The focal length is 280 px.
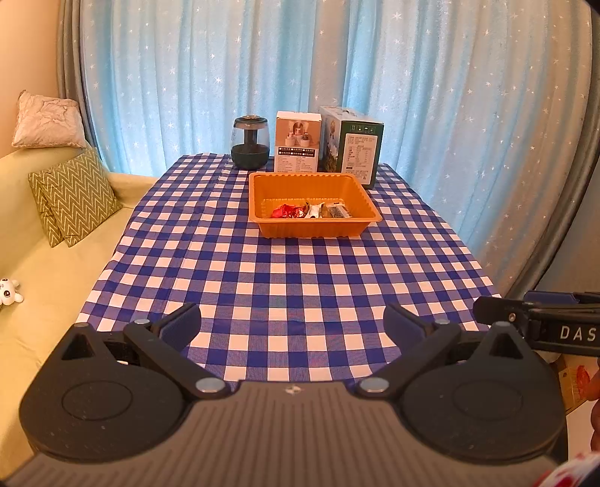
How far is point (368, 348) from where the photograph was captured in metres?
0.384

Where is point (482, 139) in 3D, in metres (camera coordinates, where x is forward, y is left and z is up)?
(0.893, -0.765, 0.393)

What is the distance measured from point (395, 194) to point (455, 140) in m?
0.450

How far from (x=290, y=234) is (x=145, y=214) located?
1.216 feet

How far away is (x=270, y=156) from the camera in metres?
0.997

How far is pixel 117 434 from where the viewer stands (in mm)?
37

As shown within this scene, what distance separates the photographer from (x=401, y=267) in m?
0.541

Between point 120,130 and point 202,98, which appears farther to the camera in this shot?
point 120,130

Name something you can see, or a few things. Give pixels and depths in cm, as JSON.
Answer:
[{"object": "sofa", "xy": [56, 292], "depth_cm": 78.2}, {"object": "green zigzag cushion", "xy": [75, 197], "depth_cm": 101.4}, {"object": "orange tray", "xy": [313, 227], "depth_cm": 57.9}, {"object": "dark jar", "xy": [250, 142], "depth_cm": 87.4}, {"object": "worktop", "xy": [285, 270], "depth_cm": 51.8}, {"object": "green box", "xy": [353, 146], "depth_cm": 73.9}]

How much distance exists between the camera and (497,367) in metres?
0.055

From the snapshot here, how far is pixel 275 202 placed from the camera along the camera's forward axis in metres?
0.712

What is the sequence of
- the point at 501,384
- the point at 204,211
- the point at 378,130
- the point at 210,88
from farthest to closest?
the point at 210,88 > the point at 378,130 > the point at 204,211 > the point at 501,384

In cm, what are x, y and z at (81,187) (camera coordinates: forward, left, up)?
(104.5, 100.9, 23.6)

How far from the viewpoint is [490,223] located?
1141 millimetres

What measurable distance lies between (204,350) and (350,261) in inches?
12.79

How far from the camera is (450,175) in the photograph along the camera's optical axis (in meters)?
1.031

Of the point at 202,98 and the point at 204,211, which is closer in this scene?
the point at 204,211

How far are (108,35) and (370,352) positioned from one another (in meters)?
1.696
